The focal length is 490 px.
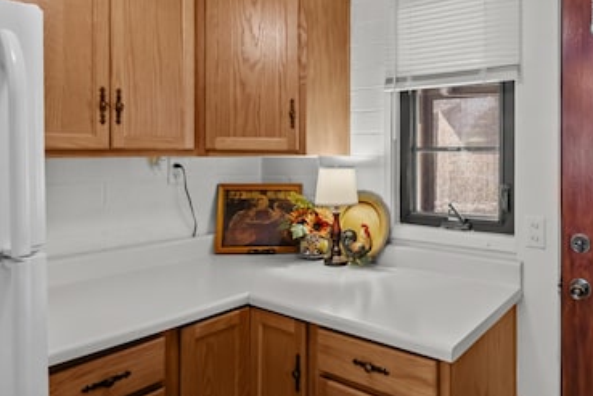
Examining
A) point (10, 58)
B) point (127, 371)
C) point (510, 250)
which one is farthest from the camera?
point (510, 250)

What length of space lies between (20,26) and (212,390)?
123cm

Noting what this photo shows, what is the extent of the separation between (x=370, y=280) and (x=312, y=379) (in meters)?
0.45

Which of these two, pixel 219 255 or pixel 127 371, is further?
pixel 219 255

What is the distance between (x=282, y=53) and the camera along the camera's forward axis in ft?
6.57

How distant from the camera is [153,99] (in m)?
1.85

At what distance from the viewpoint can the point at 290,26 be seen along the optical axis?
1.98 m

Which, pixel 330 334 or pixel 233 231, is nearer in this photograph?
pixel 330 334

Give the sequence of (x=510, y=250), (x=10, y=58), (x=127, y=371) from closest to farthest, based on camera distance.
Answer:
(x=10, y=58)
(x=127, y=371)
(x=510, y=250)

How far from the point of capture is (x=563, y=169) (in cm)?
160

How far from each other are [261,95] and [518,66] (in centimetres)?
102

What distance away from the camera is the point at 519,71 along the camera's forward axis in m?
1.69

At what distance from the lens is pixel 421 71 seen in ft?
6.45

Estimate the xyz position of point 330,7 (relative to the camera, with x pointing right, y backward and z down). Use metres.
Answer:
(0.16, -2.12, -0.86)

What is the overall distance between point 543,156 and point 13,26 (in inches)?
62.8

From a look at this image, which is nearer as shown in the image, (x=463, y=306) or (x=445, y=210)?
(x=463, y=306)

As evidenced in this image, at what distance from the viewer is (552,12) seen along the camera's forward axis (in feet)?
5.20

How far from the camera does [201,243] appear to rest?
7.96ft

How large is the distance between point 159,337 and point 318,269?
76cm

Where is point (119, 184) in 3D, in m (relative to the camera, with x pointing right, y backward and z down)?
(-0.73, -2.16, -0.07)

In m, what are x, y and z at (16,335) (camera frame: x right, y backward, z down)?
(-0.52, -1.02, 0.25)

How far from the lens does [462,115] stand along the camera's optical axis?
1954 millimetres

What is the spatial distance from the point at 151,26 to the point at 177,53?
135 mm
